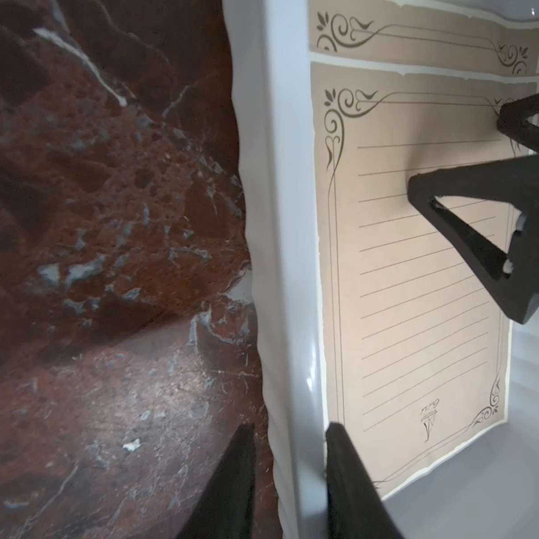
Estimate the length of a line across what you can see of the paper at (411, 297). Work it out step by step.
Real size ≈ 24.7 cm
Opposite edges: (400, 484), (426, 74)
Size in the image = √((426 − 400)² + (484 − 74)²) = 411 px
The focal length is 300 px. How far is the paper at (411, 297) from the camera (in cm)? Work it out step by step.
Depth = focal length × real size / size in the image = 300 × 24.7 / 411 = 18.0 cm
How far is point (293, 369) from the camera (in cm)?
7.5
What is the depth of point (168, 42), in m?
0.104
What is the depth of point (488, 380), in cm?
24.2
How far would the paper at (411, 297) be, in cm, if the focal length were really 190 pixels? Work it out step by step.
Depth = focal length × real size / size in the image = 190 × 24.7 / 411 = 11.4 cm
